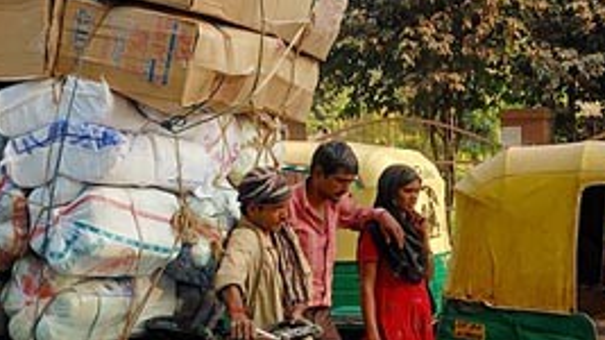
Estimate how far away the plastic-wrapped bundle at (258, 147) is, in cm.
507.4
